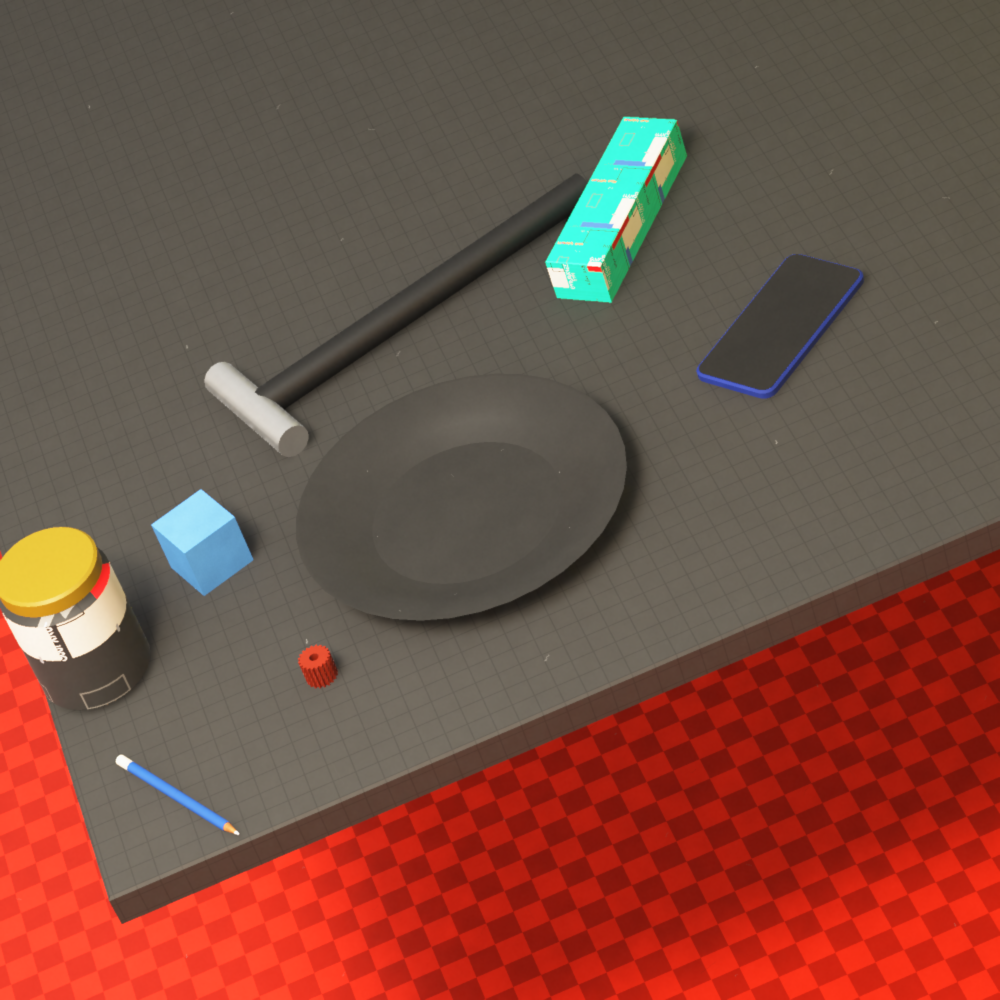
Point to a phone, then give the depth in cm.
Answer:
(780, 326), 245.3 cm

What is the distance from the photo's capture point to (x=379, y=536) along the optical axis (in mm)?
2410

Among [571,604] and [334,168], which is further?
[334,168]

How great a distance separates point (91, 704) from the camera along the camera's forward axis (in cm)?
235.5

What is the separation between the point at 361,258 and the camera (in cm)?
265.0

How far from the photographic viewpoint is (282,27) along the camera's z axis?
2.906 m

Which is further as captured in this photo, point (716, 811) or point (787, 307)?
point (716, 811)

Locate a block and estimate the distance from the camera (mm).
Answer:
(202, 542), 2394 mm

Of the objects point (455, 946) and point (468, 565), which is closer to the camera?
point (468, 565)

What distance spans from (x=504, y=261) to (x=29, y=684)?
1039 millimetres

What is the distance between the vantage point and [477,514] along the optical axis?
2.400 metres

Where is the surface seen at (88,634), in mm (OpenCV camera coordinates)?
(-287, 94, 2313)

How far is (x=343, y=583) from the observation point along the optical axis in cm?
236.4

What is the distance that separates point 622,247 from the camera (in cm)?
254.0

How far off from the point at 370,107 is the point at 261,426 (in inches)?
15.87

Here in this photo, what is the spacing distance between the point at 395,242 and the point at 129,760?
546 millimetres

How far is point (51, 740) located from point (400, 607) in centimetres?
111.9

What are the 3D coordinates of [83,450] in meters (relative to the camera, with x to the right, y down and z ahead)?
(-0.323, -0.038, 2.570)

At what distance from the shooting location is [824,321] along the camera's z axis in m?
2.445
